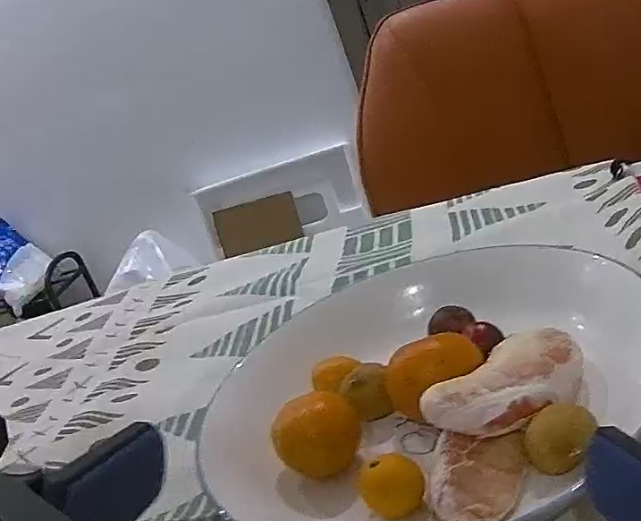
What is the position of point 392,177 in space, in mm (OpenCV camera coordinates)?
(74, -86, 692)

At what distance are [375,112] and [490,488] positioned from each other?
542 mm

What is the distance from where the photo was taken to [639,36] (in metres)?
0.672

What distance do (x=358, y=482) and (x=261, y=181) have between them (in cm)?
155.8

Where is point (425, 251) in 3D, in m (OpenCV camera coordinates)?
(0.070, -0.006, 0.448)

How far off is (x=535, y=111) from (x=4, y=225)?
177.5cm

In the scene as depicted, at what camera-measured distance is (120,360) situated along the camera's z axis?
0.466 metres

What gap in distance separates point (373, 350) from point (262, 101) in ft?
4.778

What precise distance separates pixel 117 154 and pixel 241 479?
67.41 inches

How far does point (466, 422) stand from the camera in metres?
0.230

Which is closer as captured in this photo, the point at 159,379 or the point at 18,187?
the point at 159,379

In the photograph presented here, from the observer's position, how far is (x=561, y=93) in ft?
2.373

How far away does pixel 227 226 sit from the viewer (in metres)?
1.801

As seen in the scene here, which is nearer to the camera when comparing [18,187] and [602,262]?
[602,262]

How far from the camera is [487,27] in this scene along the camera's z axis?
0.725 meters

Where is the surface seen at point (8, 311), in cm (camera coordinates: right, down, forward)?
(-101.4, 16.2, 199.7)

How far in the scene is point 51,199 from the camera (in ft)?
6.307

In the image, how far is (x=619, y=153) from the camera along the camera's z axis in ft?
2.327

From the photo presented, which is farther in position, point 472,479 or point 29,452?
point 29,452

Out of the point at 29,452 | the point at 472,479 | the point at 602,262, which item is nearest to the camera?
the point at 472,479

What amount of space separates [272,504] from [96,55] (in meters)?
1.729

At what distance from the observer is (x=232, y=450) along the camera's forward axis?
0.273 metres

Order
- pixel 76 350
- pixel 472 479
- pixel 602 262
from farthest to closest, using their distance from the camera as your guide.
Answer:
pixel 76 350, pixel 602 262, pixel 472 479
